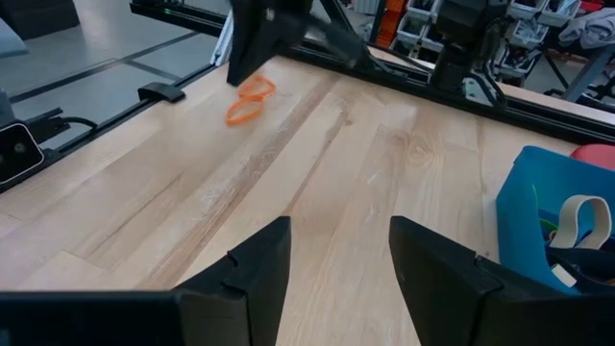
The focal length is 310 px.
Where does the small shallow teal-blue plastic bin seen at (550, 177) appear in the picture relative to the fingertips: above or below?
above

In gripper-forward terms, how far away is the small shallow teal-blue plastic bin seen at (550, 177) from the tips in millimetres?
219 millimeters

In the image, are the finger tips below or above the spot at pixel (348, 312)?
above

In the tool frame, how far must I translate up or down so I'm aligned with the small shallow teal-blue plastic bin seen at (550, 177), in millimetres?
down 65 millimeters

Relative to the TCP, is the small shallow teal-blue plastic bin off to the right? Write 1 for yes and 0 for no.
1

